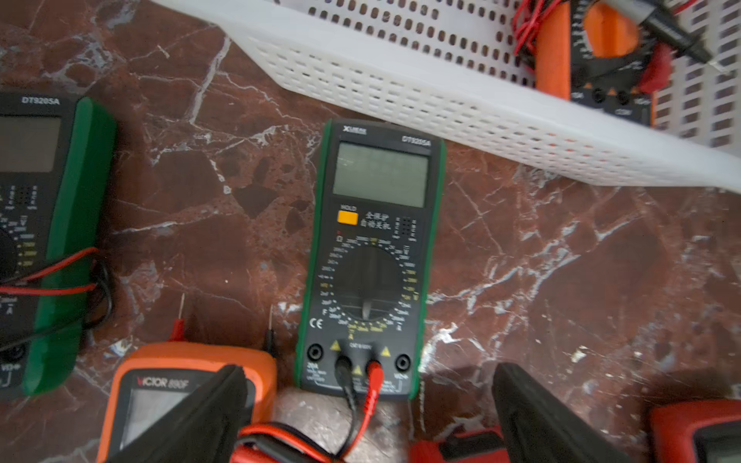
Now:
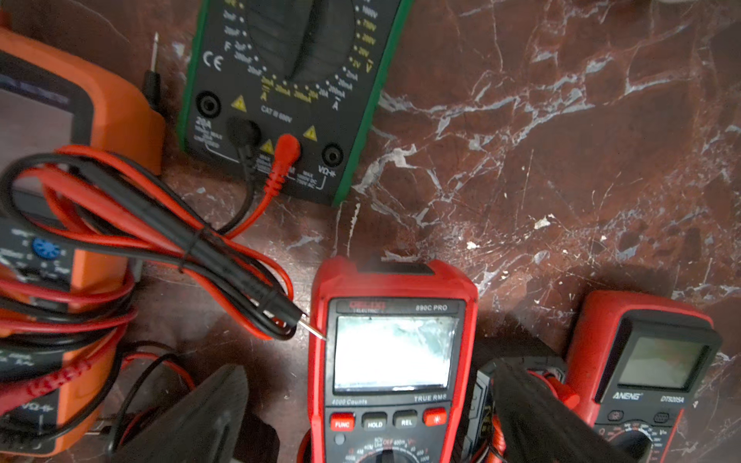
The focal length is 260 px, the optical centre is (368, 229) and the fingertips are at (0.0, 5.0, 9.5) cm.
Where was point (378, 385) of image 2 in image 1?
out of view
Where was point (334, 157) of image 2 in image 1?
[404, 364]
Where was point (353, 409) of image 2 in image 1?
out of view
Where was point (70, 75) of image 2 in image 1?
[244, 374]
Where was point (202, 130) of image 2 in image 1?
[311, 371]
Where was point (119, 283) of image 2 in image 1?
out of view
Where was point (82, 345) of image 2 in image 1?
out of view
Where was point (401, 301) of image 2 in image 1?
out of view
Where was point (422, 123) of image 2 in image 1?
[455, 305]
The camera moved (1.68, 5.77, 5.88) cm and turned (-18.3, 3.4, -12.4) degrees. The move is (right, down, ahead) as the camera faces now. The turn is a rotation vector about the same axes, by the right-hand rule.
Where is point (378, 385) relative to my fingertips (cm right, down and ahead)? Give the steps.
In image 1: out of view, so can't triangulate
Estimated depth ≈ 12.5 cm
Right of the camera ≈ 0.5 cm
Down from the camera ≈ 7.0 cm
From the fingertips = (right, down, depth) − fingertips = (0.5, 7.0, 12.5) − (0.0, 5.0, 9.5) = (0.5, 2.0, 3.0) cm
Between the fingers? no
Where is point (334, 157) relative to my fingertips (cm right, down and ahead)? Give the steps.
In image 1: (404, 364)
Lens distortion: small, but non-square pixels can throw off triangulation
Estimated depth ≈ 12.4 cm
Right of the camera ≈ -1.6 cm
Down from the camera ≈ -3.2 cm
From the fingertips = (right, down, depth) − fingertips = (-1.6, -3.2, 12.4) − (0.0, 5.0, 9.5) = (-1.6, -8.2, 2.9) cm
Between the fingers? no
